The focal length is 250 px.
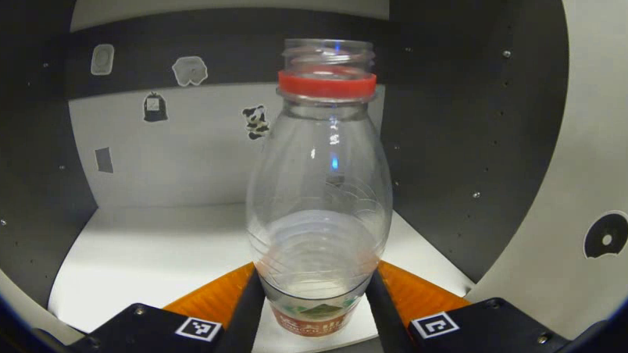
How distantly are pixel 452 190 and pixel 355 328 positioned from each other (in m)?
0.20

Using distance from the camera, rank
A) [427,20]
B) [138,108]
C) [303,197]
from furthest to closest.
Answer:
[138,108], [427,20], [303,197]

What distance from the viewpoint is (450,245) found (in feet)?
0.88

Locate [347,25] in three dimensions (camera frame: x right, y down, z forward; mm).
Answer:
(51, -246, 297)

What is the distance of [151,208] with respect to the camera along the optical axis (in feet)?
1.12

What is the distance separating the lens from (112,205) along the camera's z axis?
0.31 metres

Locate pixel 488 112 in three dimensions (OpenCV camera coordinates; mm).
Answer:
(169, -63, 190)

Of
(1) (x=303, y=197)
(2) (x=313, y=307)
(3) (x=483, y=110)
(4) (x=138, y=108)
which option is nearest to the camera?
(1) (x=303, y=197)

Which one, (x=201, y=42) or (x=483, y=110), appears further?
(x=201, y=42)

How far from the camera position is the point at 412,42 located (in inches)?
10.62

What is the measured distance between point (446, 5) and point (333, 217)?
29.4 cm

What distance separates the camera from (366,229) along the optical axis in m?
0.09

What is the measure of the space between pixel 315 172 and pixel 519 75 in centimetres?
20.7

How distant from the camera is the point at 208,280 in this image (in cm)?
23.8

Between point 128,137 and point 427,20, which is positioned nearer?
point 427,20

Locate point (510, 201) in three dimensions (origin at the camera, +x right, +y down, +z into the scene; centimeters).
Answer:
(17.9, 3.3, 17.7)

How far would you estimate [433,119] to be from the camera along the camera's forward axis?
272 millimetres

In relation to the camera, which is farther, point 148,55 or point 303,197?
point 148,55

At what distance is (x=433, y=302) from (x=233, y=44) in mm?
349

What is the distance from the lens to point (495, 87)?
0.17 metres

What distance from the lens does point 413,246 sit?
30.8 cm

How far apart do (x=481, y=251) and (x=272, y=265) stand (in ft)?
0.77

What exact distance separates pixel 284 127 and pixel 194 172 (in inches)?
12.03
